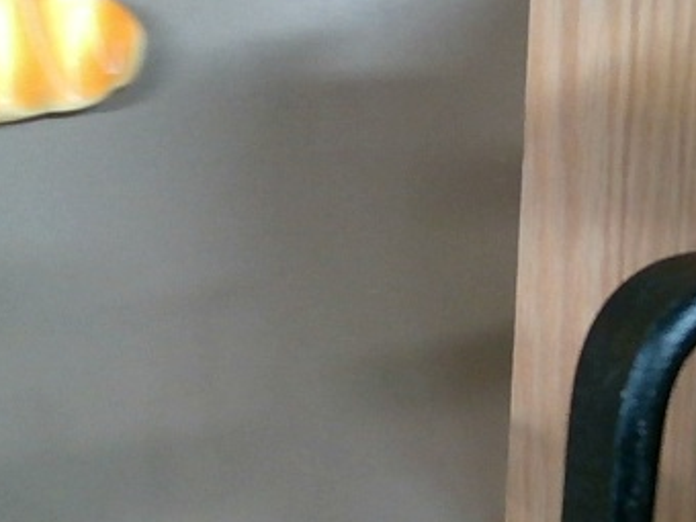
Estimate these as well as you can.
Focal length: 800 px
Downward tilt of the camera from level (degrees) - 73 deg
